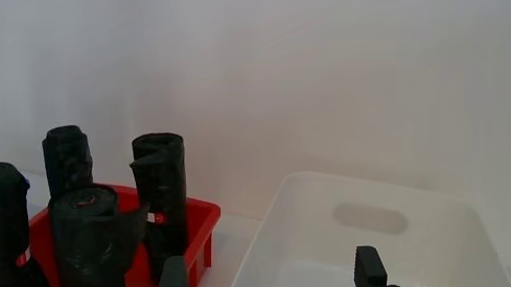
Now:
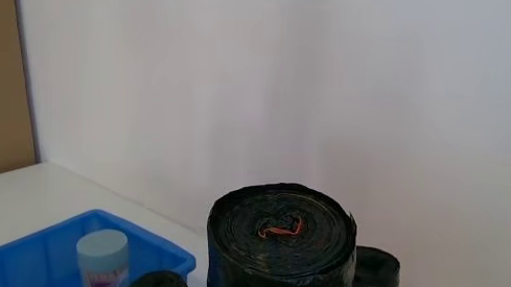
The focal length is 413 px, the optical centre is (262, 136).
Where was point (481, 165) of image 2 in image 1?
[245, 73]
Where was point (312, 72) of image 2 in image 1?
[114, 11]
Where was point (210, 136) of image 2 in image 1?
[29, 77]
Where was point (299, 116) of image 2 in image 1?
[108, 50]
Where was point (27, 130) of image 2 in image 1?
out of view
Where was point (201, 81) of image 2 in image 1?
[11, 26]
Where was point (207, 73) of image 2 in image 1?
[16, 17]
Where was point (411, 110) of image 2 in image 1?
[193, 36]
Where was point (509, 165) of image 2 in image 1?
[262, 70]
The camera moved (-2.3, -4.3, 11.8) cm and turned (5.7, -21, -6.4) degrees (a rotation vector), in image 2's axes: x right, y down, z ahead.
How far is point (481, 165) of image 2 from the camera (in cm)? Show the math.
In image 1: (245, 73)
Lens distortion: small
Corrected for the turn = (245, 73) rotated by (-5.7, 21, 6.4) degrees = (406, 120)
Disparity in x = 406 - 481 = -75 px
Pixels from centre = 406 - 262 = 144 px
Depth = (focal length * move right - pixels from centre * move ahead) / disparity = (413 * (-2.3) - 144 * 11.8) / (-75) = (-949.9 - 1699.2) / (-75) = -2649.1 / (-75) = 35.3 cm
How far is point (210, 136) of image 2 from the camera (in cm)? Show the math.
In image 1: (29, 77)
Lens distortion: small
Corrected for the turn = (29, 77) rotated by (-5.7, 21, 6.4) degrees = (207, 109)
Disparity in y = 109 - 136 = -27 px
Pixels from centre = 109 - 136 = -27 px
Depth = (focal length * move down - pixels from centre * move ahead) / disparity = (413 * (-4.3) - (-27) * 11.8) / (-27) = (-1775.9 - (-318.6)) / (-27) = -1457.3 / (-27) = 54.0 cm
